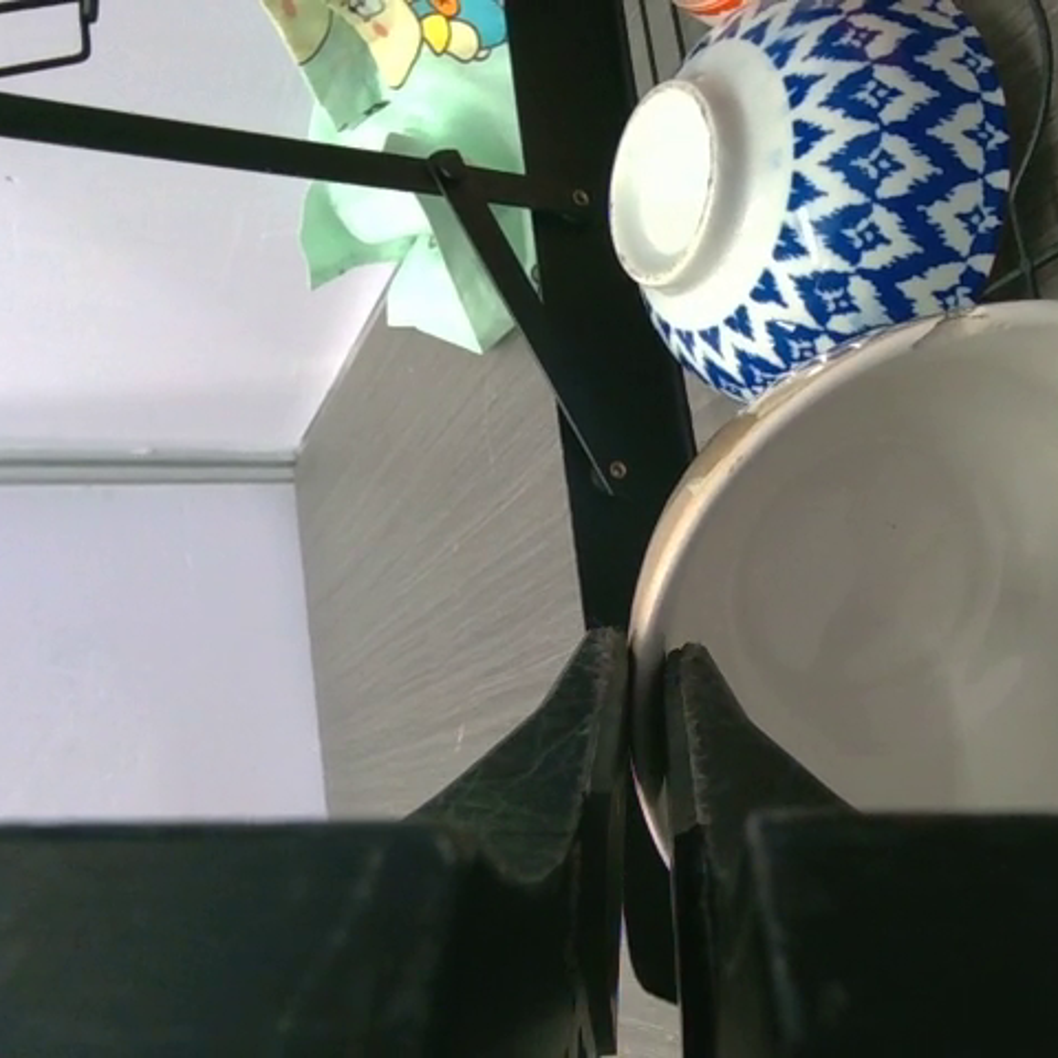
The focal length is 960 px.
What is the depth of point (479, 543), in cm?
56.7
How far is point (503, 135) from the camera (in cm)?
45.4
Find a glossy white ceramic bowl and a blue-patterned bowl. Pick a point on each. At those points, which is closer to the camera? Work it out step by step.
Glossy white ceramic bowl: pixel (1003, 574), depth ≈ 17.2 cm
Blue-patterned bowl: pixel (838, 188), depth ≈ 20.7 cm
Compare the depths: 17.2 < 20.7
Answer: glossy white ceramic bowl
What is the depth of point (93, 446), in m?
0.973
